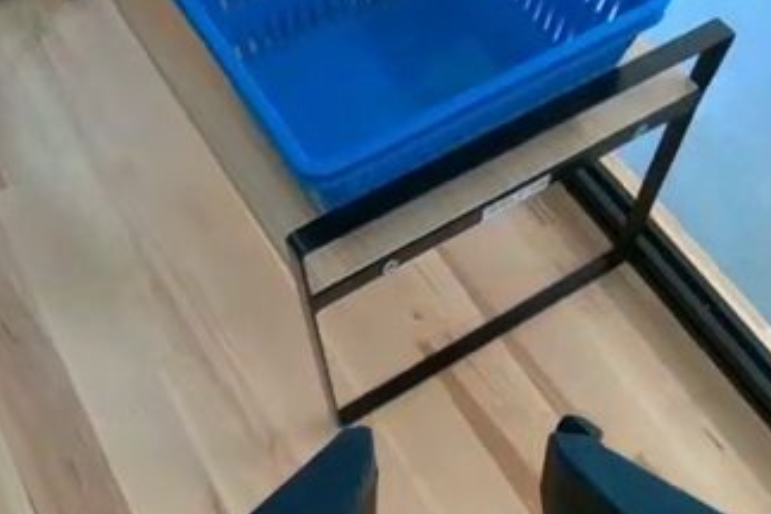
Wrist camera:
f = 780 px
Q1. tcp to the blue basket at 400,15 along the approach axis, how far
Answer in cm. Round it. Digits only.
A1. 28

Q2. alignment move for the blue basket at 400,15? Answer in cm. Round it.
A2. left 1, up 6

